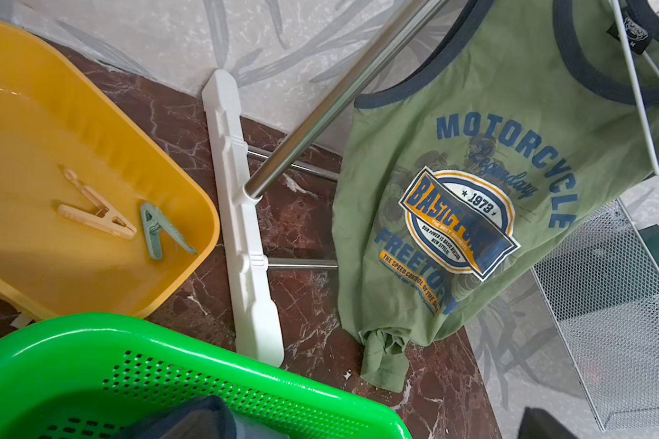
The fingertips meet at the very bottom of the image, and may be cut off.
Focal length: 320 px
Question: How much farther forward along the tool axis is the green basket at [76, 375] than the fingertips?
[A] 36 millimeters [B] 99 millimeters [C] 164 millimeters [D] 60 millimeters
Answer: B

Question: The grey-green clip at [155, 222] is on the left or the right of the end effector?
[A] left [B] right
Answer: A

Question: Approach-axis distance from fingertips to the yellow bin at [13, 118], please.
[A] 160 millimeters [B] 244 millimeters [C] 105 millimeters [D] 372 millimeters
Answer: B

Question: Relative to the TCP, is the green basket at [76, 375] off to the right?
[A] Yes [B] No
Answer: B

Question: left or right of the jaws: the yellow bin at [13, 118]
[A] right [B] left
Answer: B

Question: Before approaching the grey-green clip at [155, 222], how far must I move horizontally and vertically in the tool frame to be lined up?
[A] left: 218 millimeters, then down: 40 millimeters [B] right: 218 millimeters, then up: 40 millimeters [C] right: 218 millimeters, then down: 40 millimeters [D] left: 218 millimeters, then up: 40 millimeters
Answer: A

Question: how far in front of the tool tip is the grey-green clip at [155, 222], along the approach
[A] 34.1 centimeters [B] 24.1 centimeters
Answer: B

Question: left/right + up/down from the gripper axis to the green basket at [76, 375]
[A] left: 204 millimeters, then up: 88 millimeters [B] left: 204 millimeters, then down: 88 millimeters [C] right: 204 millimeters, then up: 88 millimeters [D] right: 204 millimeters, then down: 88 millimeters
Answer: B

